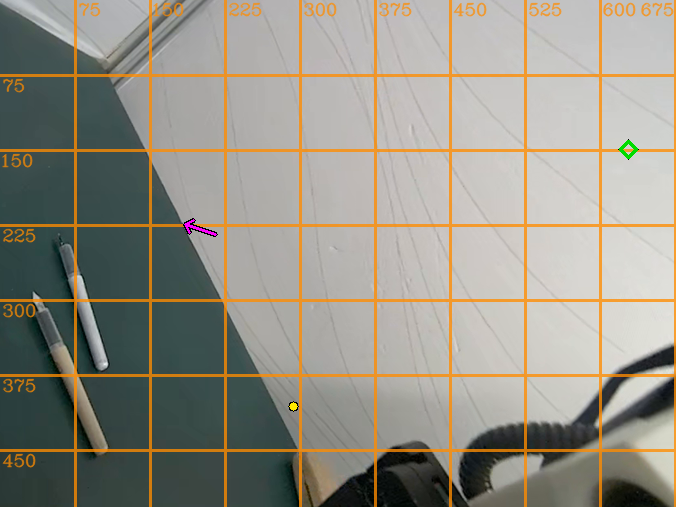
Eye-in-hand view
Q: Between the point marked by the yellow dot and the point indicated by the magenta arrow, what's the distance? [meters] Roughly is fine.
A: It comes to 0.29 metres.
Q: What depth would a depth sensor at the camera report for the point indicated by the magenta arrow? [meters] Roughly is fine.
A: Looks like 0.80 metres.
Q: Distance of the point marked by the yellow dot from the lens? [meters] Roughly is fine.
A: Estimated at 0.75 metres.
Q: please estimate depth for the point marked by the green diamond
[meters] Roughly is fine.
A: Looks like 0.70 metres.
